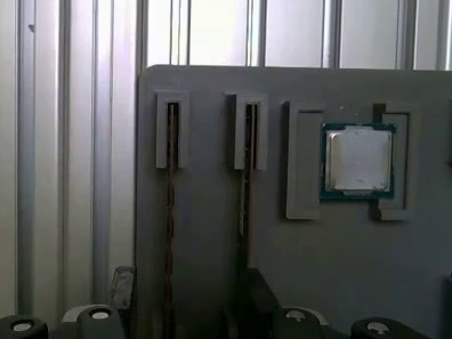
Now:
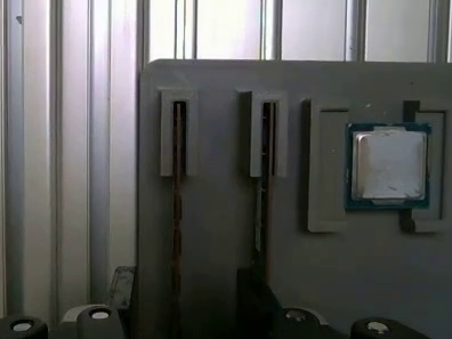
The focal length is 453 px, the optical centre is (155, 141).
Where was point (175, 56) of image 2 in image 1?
[170, 61]
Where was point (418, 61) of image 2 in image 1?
[386, 67]
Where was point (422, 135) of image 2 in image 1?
[388, 134]
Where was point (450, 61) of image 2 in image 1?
[416, 67]
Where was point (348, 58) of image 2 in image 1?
[325, 64]
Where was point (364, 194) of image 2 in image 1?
[336, 186]
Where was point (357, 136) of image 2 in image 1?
[330, 134]
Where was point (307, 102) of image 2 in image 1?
[286, 103]
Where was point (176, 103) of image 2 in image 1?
[170, 104]
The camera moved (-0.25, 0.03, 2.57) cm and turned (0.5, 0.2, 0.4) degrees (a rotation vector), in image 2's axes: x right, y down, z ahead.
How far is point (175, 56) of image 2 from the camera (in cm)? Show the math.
Same point in image 1: (170, 61)
Lens distortion: small
Corrected for the turn = (170, 61) rotated by (-0.5, -0.2, -0.4) degrees = (168, 65)
Shift in y = 65 − 56 = 9 px, too small to triangulate
Estimated depth ≈ 20.7 cm
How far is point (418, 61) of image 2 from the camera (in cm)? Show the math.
Same point in image 1: (386, 67)
Lens distortion: small
Corrected for the turn = (386, 67) rotated by (-0.5, -0.2, -0.4) degrees = (383, 70)
Shift in x = 383 − 418 = -35 px
Pixels from centre = 383 − 155 = 228 px
Depth = (focal length × move right − pixels from centre × move ahead) ÷ shift = (453 × (-0.25) − 228 × 2.57) ÷ (-35) = (-113.25 − 585.96) ÷ (-35) = -699.21 ÷ (-35) = 20.0 cm
